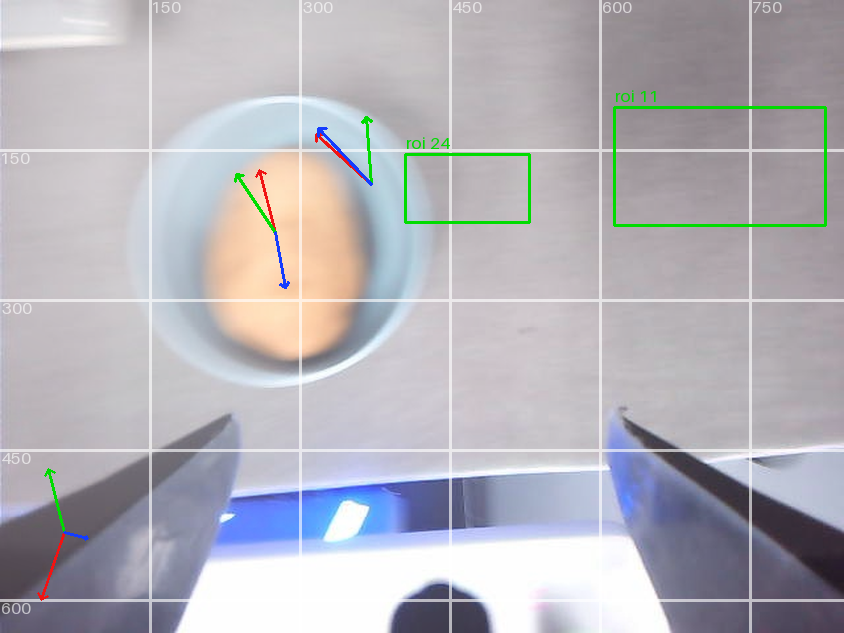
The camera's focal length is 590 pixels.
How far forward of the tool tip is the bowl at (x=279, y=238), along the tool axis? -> 4.9 in
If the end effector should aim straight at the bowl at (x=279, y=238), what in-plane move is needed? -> left by 2.4 in and up by 0.5 in
